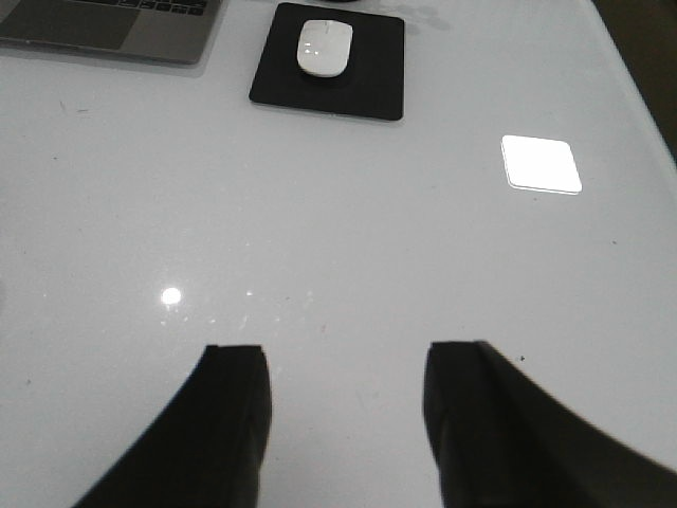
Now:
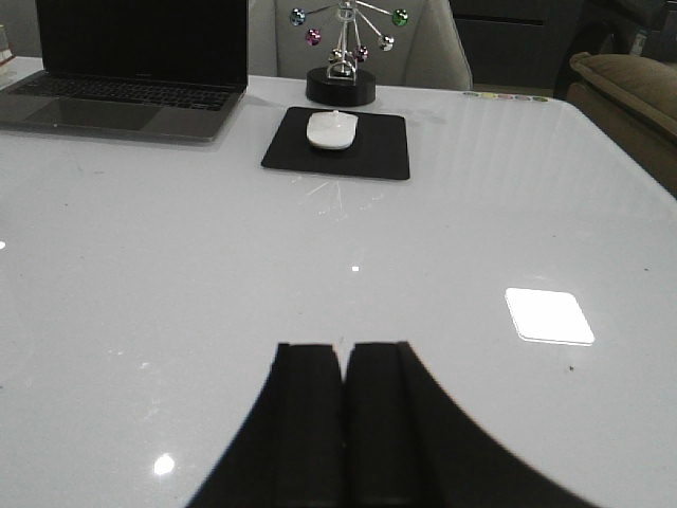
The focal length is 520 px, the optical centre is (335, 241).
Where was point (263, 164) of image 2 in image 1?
[252, 97]
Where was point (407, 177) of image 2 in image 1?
[400, 116]
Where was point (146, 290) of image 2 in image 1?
[146, 270]
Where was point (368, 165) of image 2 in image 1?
[361, 98]
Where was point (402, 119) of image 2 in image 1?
[401, 22]
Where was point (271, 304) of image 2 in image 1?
[263, 285]
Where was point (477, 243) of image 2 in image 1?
[461, 207]
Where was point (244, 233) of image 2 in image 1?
[236, 196]
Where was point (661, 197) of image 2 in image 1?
[653, 141]
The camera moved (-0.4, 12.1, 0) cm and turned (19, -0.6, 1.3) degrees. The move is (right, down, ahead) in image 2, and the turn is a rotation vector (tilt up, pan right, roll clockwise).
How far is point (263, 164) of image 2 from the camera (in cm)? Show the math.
Match in image 1: (252, 97)
Lens distortion: small
Corrected for the turn = (252, 97) rotated by (-19, 0.6, -1.3) degrees = (259, 275)
Disparity in y = 275 - 164 = 111 px
Pixels from centre = 275 - 241 = 34 px
Depth = (focal length × move down - pixels from centre × move ahead) / disparity = (520 × 12.1 - 34 × 0) / 111 = (6292 - 0) / 111 = 6292 / 111 = 56.7 cm
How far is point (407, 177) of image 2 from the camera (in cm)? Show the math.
Match in image 1: (400, 116)
Lens distortion: small
Corrected for the turn = (400, 116) rotated by (-19, 0.6, -1.3) degrees = (403, 289)
Disparity in y = 289 - 177 = 112 px
Pixels from centre = 289 - 241 = 48 px
Depth = (focal length × move down - pixels from centre × move ahead) / disparity = (520 × 12.1 - 48 × 0) / 112 = (6292 - 0) / 112 = 6292 / 112 = 56.2 cm
